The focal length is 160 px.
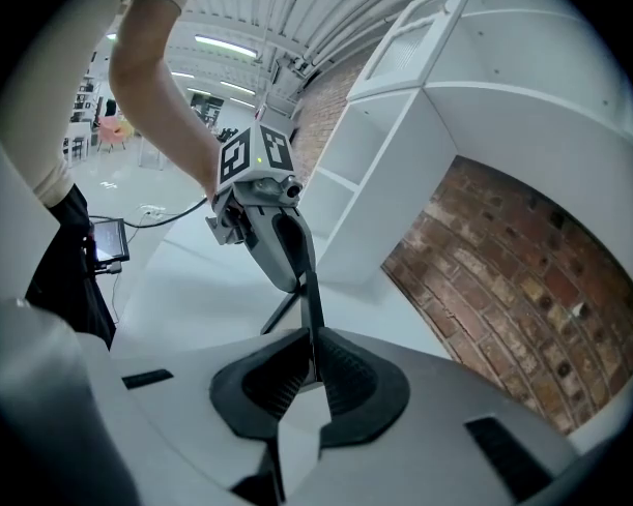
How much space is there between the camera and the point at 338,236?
35.3 centimetres

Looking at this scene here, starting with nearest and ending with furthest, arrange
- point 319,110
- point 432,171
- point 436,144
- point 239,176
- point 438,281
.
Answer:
point 239,176, point 436,144, point 432,171, point 438,281, point 319,110

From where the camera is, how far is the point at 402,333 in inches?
14.83

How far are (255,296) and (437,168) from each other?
0.538 metres

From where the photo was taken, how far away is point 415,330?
13.96 inches

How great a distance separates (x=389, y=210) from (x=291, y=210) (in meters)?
0.263

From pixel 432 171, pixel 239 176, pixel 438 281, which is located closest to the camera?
pixel 239 176

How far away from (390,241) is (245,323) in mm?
417

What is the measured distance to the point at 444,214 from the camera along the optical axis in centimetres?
40.5

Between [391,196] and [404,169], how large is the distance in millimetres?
67

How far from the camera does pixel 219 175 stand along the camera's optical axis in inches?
6.00

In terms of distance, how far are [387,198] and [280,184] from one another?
261 millimetres

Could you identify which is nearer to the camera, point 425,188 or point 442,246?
point 425,188

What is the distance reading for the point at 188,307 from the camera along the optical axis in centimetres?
21.3

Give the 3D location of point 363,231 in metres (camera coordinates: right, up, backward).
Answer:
(0.113, 0.053, -0.368)

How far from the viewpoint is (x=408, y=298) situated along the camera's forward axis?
1.538 feet

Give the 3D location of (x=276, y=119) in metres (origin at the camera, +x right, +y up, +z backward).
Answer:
(-0.563, 1.901, -1.782)

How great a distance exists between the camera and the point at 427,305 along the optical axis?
0.413 m

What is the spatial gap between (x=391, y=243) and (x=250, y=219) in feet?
1.340

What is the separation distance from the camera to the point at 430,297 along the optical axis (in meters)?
0.410

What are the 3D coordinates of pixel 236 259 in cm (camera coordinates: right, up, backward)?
(-19.6, -1.5, -35.8)

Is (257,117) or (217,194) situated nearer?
(217,194)

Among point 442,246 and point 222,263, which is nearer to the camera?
point 222,263
